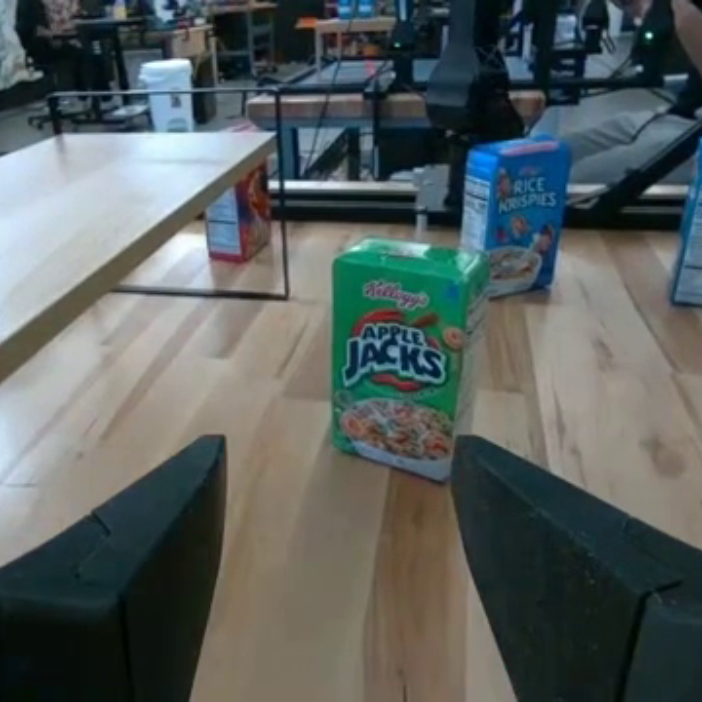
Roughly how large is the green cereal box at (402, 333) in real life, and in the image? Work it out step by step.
Real span ≈ 12.2 cm
Edges: (381, 461), (417, 244)
Apparent span = √((417 − 381)² + (461 − 244)²) = 220 px
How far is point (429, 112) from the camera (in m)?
0.668
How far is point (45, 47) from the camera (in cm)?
484.1
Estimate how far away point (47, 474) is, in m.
0.378
